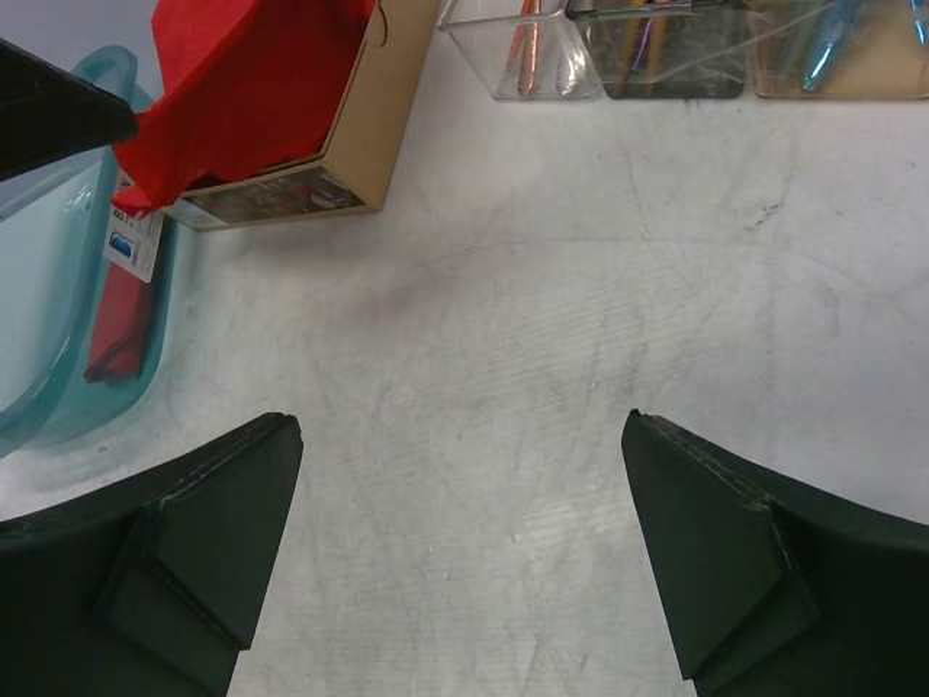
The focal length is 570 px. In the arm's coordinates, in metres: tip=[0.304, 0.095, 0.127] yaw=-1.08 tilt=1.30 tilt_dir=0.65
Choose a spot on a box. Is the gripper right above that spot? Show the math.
Box: pixel (343, 180)
Where the gripper would land: (601, 485)
Offset right in the image ~ -0.133 m
Offset up in the image ~ 0.192 m
Image right, in the arm's axes = (cos(yaw), sin(yaw)) = (cos(-1.08), sin(-1.08)) = (0.471, -0.882)
Image up, in the arm's axes = (-sin(yaw), cos(yaw)) = (0.882, 0.471)
Move = offset right * image right + offset up * image up = -0.133 * (0.471, -0.882) + 0.192 * (0.882, 0.471) = (0.107, 0.208) m
Target = tip + move = (0.304, 0.095) + (0.107, 0.208) = (0.411, 0.303) m
Distance to move = sqrt(0.107**2 + 0.208**2) = 0.234 m
Lined up (within 0.02 m)? 0.234 >= 0.02, so no
